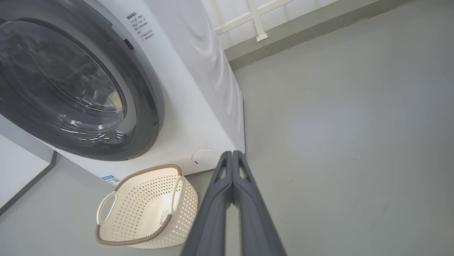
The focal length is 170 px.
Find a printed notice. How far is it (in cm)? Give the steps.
Pixel: (140, 27)
Opposite edges: (131, 30), (148, 21)
Apparent span = √((148 − 131)² + (30 − 21)²) = 19 px
Physical span ≈ 3.6 cm
Depth = focal length × physical span ÷ apparent span = 170 × 3.6 ÷ 19 = 32.2 cm
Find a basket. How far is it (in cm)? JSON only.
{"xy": [149, 220], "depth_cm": 60.8}
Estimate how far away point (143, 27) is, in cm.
31.1
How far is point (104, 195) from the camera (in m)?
0.829
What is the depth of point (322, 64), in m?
0.793
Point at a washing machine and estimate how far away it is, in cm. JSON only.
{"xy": [142, 89], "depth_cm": 34.5}
